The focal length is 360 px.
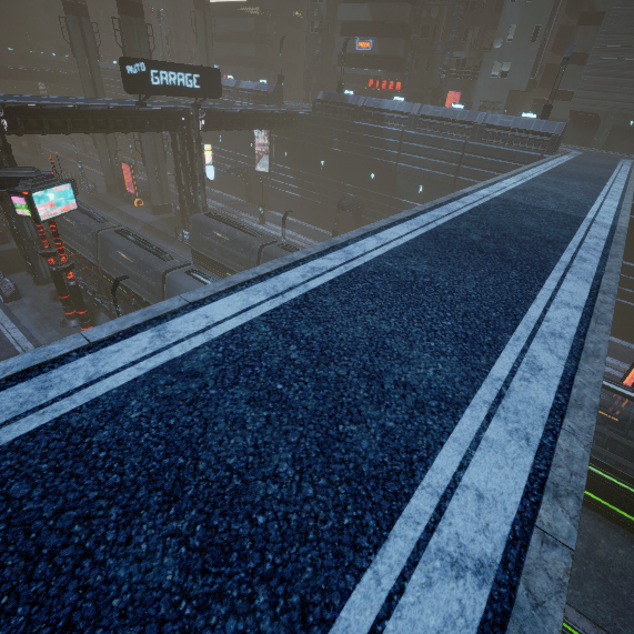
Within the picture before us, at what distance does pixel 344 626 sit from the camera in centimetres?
213

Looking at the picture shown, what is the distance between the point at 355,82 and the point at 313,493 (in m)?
54.1

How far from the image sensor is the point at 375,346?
14.5ft

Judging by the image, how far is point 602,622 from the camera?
42.6ft

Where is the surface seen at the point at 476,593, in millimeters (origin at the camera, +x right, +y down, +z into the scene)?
(1064, 1833, 2325)

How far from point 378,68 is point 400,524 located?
1953 inches

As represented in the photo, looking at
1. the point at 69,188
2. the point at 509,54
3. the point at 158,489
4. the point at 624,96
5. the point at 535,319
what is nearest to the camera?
the point at 158,489

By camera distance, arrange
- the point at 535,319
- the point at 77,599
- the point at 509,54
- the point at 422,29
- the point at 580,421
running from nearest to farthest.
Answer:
the point at 77,599
the point at 580,421
the point at 535,319
the point at 509,54
the point at 422,29

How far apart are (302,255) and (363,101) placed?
115 ft

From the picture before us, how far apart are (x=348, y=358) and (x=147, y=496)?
237 centimetres

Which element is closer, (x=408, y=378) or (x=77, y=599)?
(x=77, y=599)

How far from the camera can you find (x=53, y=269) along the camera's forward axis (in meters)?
21.9

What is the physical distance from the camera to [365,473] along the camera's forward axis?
117 inches

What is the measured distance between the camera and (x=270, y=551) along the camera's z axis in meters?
2.45

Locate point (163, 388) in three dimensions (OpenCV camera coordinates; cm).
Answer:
(-152, 71, 362)

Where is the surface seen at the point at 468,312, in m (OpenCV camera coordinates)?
(2.31, -0.07, 5.31)

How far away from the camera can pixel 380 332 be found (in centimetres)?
470

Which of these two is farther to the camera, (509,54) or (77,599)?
(509,54)

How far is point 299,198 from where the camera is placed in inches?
1710

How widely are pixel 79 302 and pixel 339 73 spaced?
44148 mm

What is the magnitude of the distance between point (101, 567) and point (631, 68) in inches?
1757

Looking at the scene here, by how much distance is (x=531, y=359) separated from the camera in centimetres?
445

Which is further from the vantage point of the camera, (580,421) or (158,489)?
(580,421)
